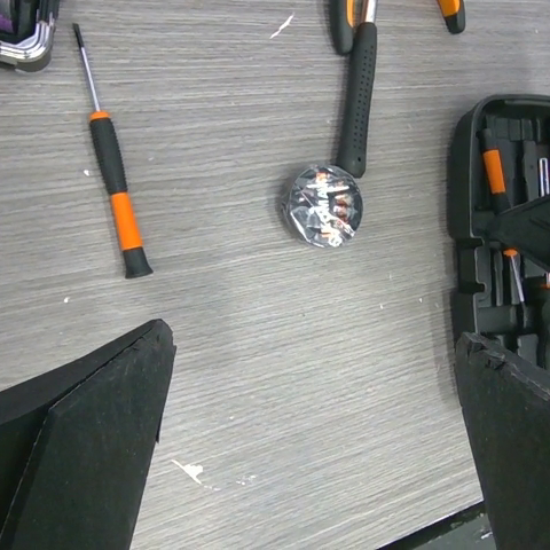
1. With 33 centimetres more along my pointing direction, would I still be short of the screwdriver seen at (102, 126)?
No.
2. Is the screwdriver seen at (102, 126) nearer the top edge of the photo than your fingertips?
Yes.
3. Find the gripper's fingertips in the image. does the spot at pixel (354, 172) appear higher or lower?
Higher.
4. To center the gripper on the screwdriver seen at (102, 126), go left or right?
left
